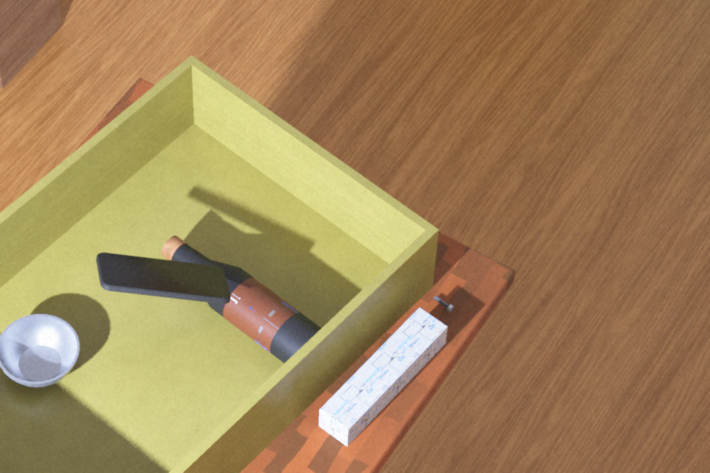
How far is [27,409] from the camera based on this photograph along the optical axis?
2.62 meters

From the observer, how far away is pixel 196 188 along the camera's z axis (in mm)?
2818

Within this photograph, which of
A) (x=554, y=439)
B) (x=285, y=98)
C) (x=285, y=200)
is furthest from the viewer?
(x=285, y=98)

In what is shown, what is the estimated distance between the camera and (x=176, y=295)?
2595 millimetres

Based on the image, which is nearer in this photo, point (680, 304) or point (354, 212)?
point (354, 212)

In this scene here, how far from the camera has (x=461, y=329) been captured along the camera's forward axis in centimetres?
271.0

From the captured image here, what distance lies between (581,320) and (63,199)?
1.28 m

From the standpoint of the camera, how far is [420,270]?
8.784 ft

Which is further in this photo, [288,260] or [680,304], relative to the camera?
[680,304]

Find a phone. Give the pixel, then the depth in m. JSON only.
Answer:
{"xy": [163, 278], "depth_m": 2.615}

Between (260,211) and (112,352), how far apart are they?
0.898 feet

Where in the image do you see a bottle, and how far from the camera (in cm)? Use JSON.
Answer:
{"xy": [252, 306], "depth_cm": 264.8}

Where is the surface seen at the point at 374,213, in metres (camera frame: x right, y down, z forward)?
(0.024, -0.027, 2.706)

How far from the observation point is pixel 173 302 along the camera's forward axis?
2.72 m

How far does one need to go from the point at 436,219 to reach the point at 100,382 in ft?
4.29

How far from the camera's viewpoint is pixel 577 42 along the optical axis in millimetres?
4104

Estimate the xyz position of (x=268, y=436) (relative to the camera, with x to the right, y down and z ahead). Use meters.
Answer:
(-0.100, 0.231, 2.591)

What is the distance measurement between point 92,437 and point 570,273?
1.39 metres

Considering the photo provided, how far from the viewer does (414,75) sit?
13.277 feet
